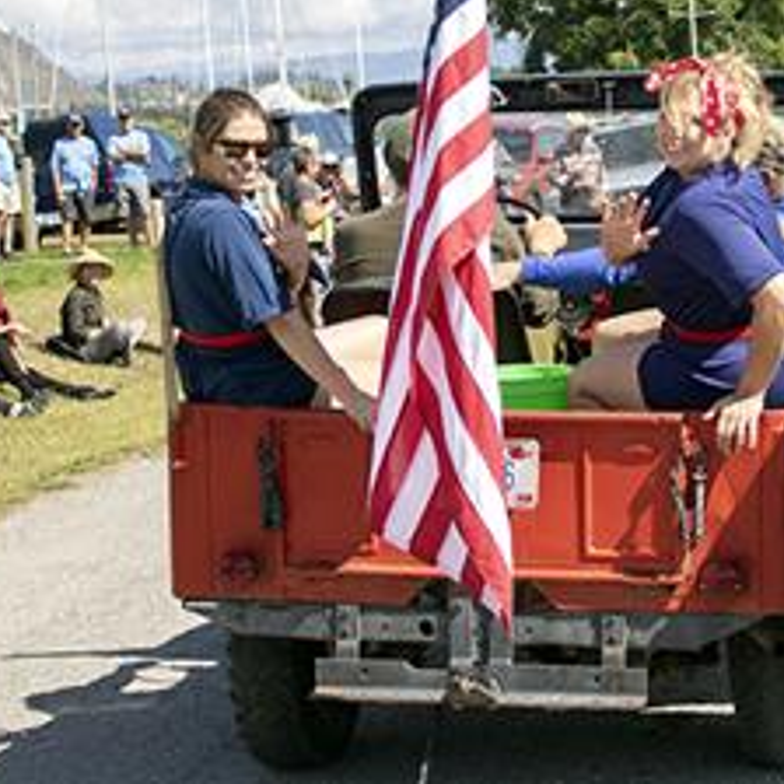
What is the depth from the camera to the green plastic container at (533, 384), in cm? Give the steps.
Opposite edges: (498, 386), (569, 386)
True span across the view ≈ 19.9 cm
Apparent span = 569 - 498 = 71 px
Focal length ≈ 2020 px
Distance = focal length × true span / apparent span = 2020 × 19.9 / 71 = 566.2 cm
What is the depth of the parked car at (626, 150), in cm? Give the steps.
Opposite edges: (628, 119), (638, 191)
True span across the view ≈ 30.4 cm
Apparent span = √((638 - 628)² + (191 - 119)²) = 73 px
Distance = focal length × true span / apparent span = 2020 × 30.4 / 73 = 841.2 cm
